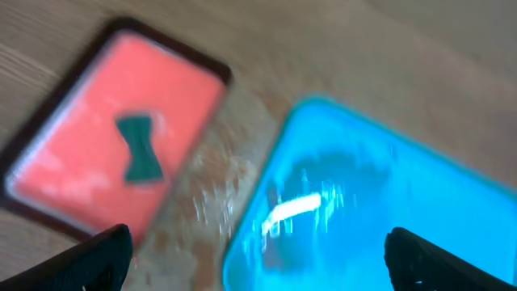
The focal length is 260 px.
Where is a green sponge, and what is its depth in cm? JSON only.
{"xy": [144, 172], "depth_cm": 33.5}
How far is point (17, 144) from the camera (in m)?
0.319
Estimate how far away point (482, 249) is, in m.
0.388
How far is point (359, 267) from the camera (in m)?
0.353
